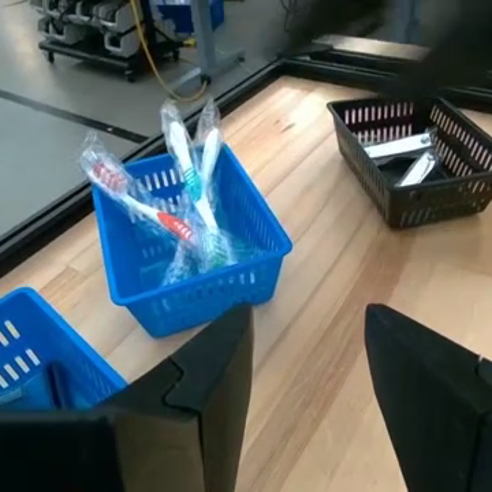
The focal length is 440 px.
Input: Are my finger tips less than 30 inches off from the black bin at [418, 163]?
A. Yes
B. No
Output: A.
